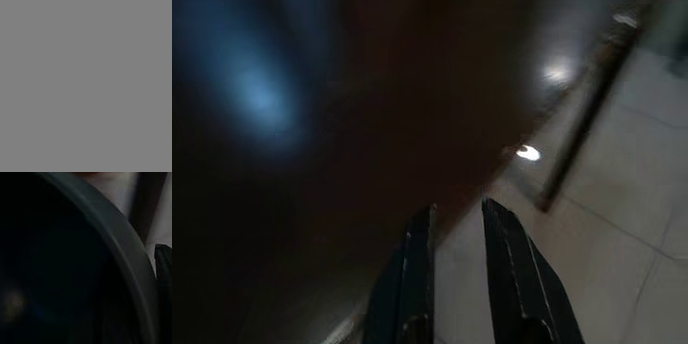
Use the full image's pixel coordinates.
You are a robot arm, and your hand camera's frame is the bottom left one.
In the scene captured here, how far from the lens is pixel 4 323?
0.479ft

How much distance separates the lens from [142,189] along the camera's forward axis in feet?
2.021

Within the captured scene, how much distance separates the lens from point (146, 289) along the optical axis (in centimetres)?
7.4

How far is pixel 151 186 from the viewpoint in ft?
1.986

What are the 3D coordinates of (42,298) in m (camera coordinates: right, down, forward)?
(-0.017, 0.016, 0.151)

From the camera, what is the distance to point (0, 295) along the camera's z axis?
147 millimetres

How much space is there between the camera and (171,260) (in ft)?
0.290

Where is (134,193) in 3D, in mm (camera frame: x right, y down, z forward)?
(87, -114, 634)

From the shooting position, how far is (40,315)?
150 mm

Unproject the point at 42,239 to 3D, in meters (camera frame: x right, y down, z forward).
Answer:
(-0.017, -0.007, 0.140)

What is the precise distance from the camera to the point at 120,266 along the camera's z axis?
7.1cm

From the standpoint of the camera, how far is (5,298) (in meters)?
0.148
